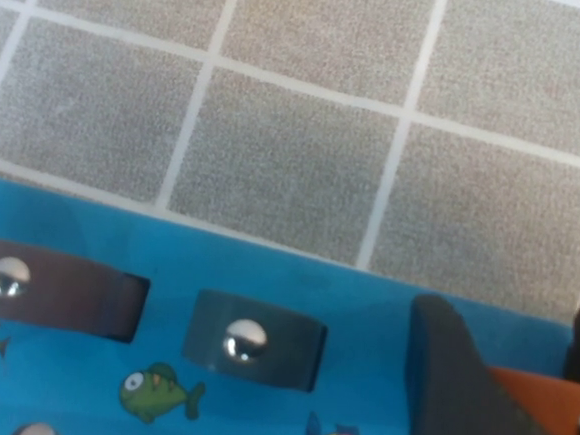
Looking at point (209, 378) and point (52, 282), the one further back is point (209, 378).
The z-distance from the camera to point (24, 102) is 0.15 metres.
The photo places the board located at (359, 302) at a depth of 0.13 metres.
